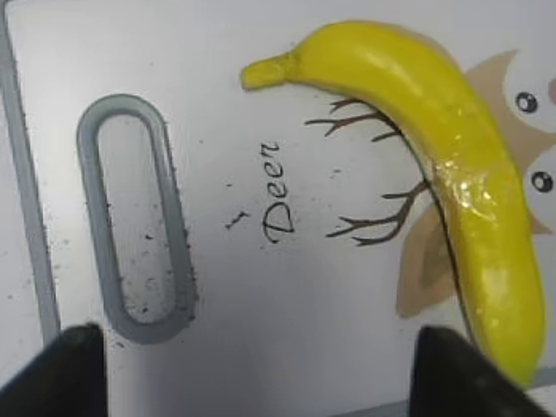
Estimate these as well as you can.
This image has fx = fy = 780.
end effector tip to the banana distance (inches)	8.9
